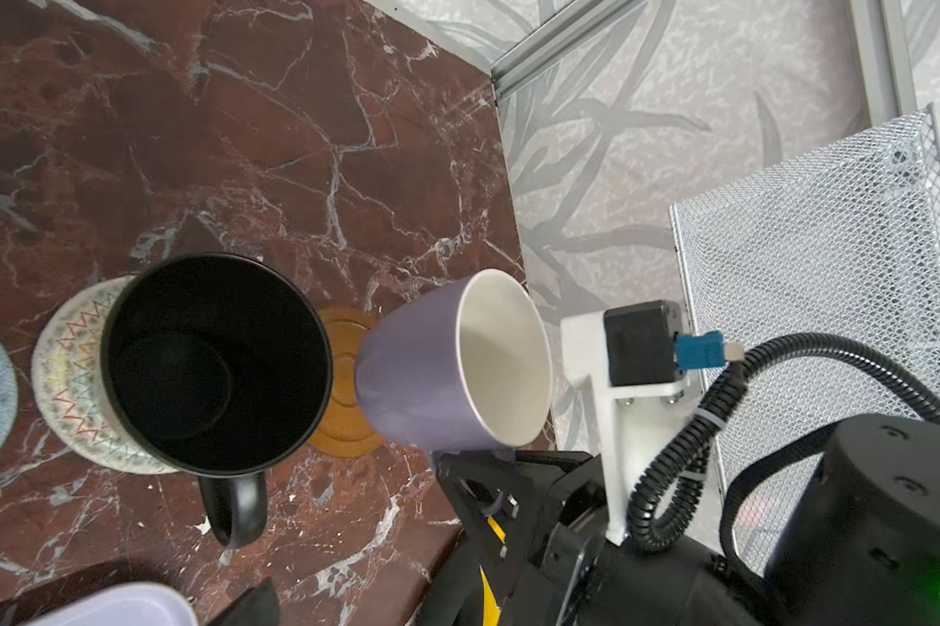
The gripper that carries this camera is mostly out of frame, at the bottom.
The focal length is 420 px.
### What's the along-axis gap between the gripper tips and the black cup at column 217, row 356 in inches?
6.9

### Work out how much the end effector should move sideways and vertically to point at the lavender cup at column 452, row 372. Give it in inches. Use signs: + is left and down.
[0.4, 0.0]

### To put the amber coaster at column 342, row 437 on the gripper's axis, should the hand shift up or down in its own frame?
down

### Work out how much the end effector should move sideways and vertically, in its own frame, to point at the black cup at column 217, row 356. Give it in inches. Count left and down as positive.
[6.3, 0.9]

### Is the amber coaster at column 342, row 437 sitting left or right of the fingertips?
left

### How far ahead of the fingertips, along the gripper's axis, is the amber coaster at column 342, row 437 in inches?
8.1

